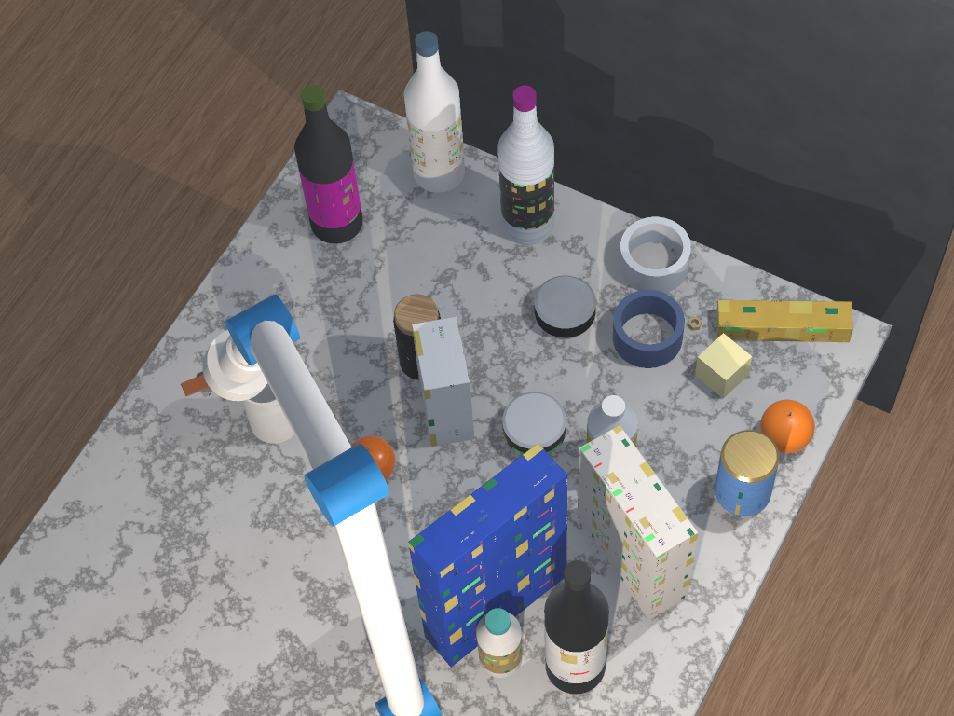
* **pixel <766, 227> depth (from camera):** 2.92m
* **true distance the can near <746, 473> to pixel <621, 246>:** 0.41m
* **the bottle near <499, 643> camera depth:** 2.25m
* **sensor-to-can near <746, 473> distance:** 2.34m
